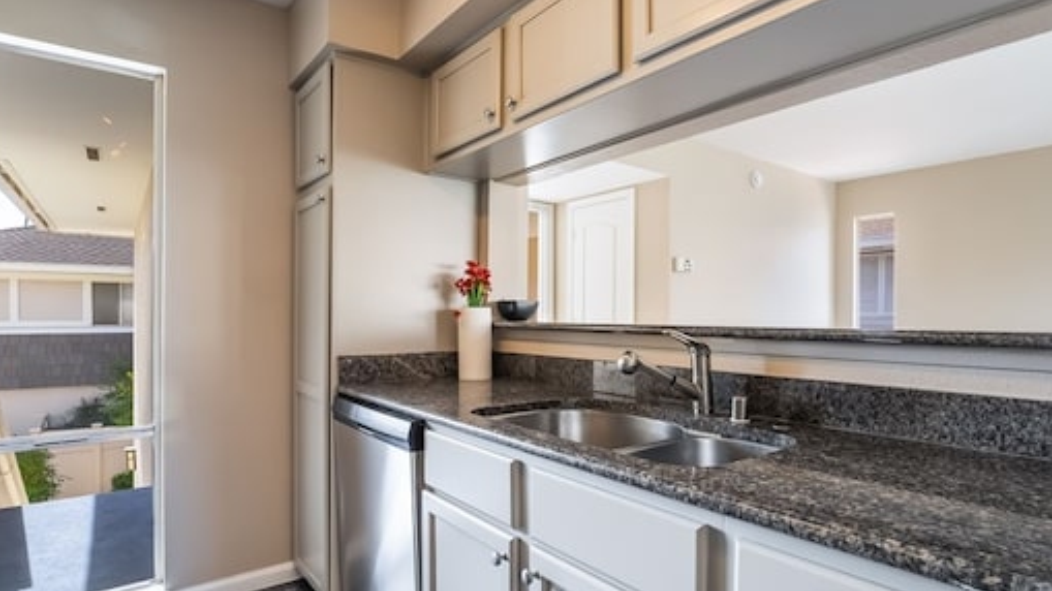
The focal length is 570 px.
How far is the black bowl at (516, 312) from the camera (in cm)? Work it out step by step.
Opposite edges: (494, 308), (537, 308)
True span ≈ 18.3 cm
Apparent span = 537 − 494 = 43 px
Distance from the camera = focal length × true span ÷ apparent span = 570 × 18.3 ÷ 43 = 242.6 cm
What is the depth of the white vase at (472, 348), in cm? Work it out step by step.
Opposite edges: (474, 306), (474, 382)
True span ≈ 30.7 cm
Apparent span = 382 − 306 = 76 px
Distance from the camera = focal length × true span ÷ apparent span = 570 × 30.7 ÷ 76 = 230.2 cm
